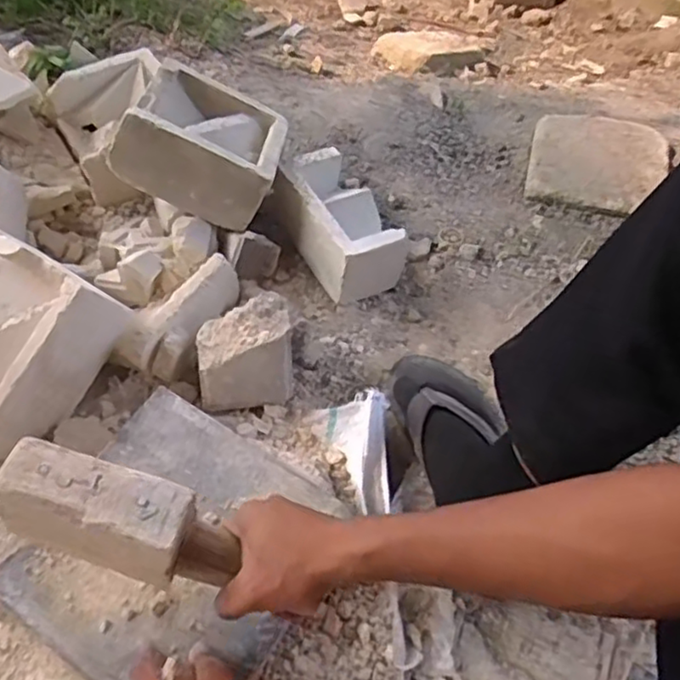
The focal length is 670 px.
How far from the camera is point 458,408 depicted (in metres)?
0.754

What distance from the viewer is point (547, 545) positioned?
1.345ft

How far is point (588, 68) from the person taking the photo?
161.8 centimetres

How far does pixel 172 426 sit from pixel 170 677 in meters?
0.243

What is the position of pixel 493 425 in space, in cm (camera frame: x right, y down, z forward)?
(17.0, 9.3, 75.9)

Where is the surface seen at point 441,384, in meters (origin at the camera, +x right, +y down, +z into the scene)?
(0.119, 0.051, 0.795)

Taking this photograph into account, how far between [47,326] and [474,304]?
0.540m

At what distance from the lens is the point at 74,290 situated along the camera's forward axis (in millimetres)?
677

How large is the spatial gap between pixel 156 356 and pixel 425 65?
3.222 feet

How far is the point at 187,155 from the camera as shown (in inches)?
31.98

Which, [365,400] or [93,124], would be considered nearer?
[365,400]

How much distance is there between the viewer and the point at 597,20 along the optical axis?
5.848 ft

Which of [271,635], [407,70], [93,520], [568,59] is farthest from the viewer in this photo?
[568,59]

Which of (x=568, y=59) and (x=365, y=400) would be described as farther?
(x=568, y=59)

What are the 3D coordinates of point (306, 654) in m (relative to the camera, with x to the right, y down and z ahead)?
(-0.031, 0.275, 0.614)

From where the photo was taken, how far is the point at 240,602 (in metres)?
0.486

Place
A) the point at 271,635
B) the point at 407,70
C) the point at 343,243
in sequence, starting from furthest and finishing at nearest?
1. the point at 407,70
2. the point at 343,243
3. the point at 271,635

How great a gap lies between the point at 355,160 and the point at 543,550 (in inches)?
29.84

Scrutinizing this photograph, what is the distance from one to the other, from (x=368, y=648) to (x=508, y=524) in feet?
0.894

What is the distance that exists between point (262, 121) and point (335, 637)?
67.6 cm

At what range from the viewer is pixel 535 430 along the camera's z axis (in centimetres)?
56.3

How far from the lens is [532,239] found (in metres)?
0.970

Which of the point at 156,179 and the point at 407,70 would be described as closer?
the point at 156,179
